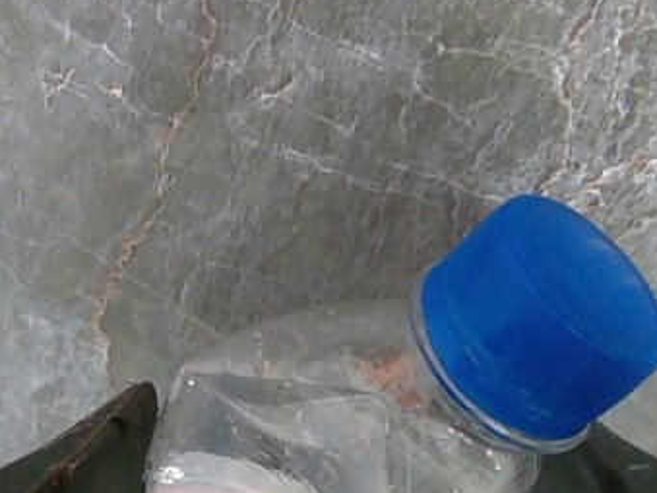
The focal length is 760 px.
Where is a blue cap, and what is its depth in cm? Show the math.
Location: (547, 328)
Endpoints: (466, 238), (611, 405)
Size in the image = sqrt((611 - 466)^2 + (405 - 238)^2) = 221 px
Real size ≈ 3.1 cm
Distance = focal length * real size / size in the image = 760 * 3.1 / 221 = 10.7 cm
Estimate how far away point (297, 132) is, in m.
0.132
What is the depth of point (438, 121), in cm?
12.6
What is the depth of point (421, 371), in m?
0.111
